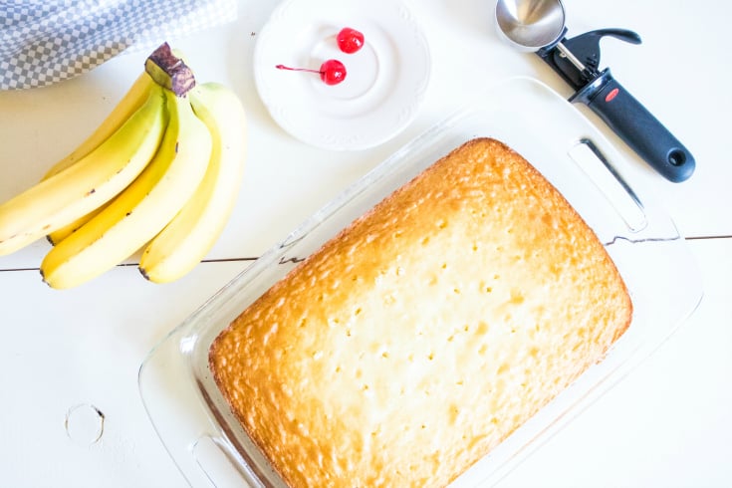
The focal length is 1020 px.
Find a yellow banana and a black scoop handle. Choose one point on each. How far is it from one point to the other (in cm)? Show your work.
Yellow banana: at (207, 194), depth ≈ 89.4 cm
Black scoop handle: at (637, 127), depth ≈ 97.5 cm
Offset in the image plane ≈ 40.4 cm
Depth offset = 97.5 − 89.4 = 8.1 cm
Total distance = √(offset in the image plane² + depth offset²) = √(40.4² + 8.1²) = 41.2 cm
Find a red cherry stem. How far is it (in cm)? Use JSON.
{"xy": [298, 69], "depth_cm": 96.9}
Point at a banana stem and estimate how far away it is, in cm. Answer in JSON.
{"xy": [169, 71], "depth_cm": 82.8}
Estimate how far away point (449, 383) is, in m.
0.899
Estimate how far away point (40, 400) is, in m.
0.966
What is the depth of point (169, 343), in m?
0.941
